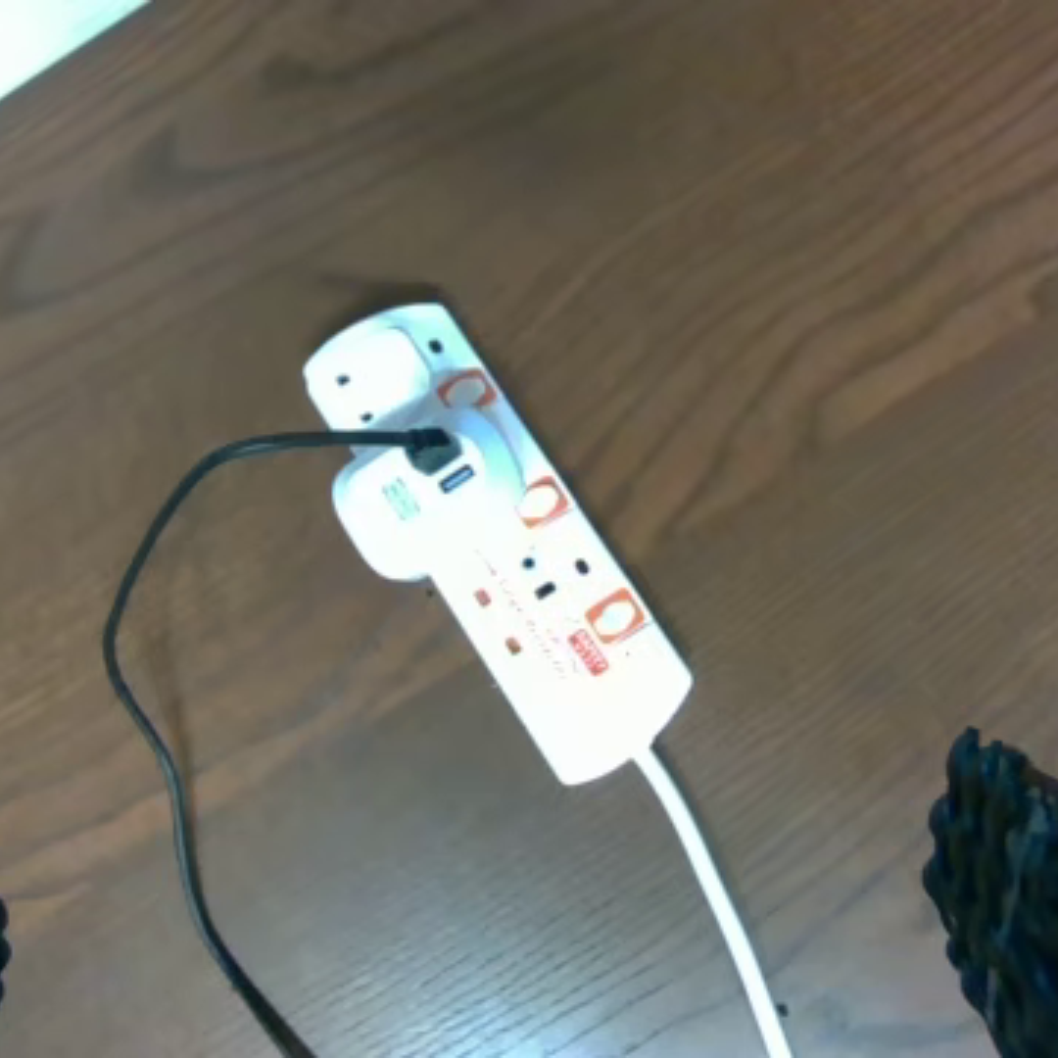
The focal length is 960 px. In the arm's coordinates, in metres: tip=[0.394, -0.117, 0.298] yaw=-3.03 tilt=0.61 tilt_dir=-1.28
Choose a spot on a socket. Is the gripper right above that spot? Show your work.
Socket: pixel (468, 518)
Spot straight below the gripper: (524, 737)
Offset right in the image ~ -0.018 m
Offset up in the image ~ 0.082 m
Image right, in the arm's axes = (cos(yaw), sin(yaw)) = (cos(-3.03), sin(-3.03)) = (-0.994, -0.111)
Image up, in the arm's axes = (-sin(yaw), cos(yaw)) = (0.111, -0.994)
Move = offset right * image right + offset up * image up = -0.018 * (-0.994, -0.111) + 0.082 * (0.111, -0.994) = (0.027, -0.080) m
Goal = tip + move = (0.394, -0.117) + (0.027, -0.080) = (0.421, -0.197) m
Distance to move = sqrt(0.027**2 + (-0.080)**2) = 0.084 m
Lined up (within 0.02 m)? 0.084 >= 0.02, so no
